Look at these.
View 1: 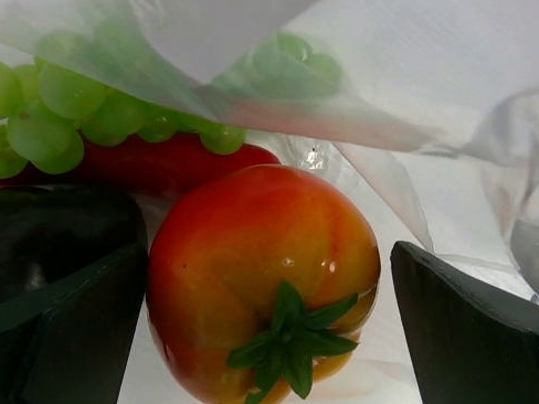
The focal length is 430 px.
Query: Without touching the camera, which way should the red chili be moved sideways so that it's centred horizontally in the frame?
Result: right
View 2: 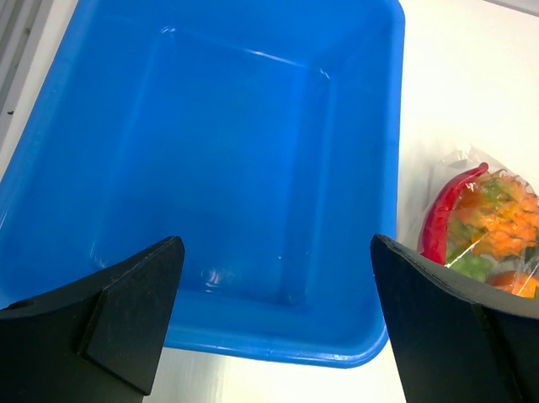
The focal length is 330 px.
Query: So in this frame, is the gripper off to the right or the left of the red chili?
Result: left
